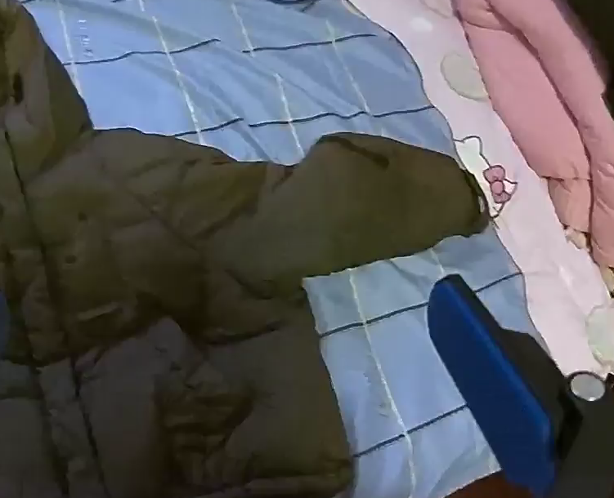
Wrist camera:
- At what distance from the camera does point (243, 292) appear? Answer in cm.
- About 49.6 centimetres
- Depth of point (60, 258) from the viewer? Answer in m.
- About 0.434 metres
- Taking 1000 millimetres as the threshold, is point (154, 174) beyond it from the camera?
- No
